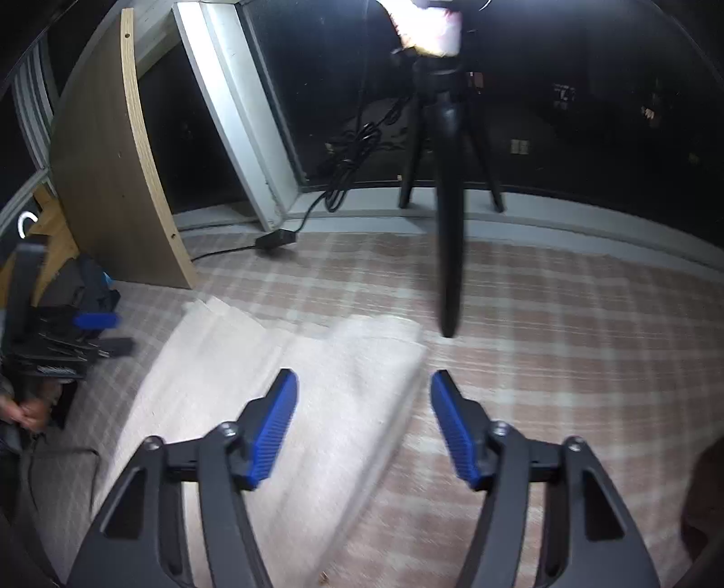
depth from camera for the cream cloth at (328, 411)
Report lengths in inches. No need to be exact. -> 7 in.
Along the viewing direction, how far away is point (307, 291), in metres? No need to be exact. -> 0.27 m.
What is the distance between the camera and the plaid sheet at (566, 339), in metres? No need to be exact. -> 0.18 m.
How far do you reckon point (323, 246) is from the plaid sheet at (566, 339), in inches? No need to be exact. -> 10 in.
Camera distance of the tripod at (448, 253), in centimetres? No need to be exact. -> 17 cm.
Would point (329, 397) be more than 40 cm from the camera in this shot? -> No.
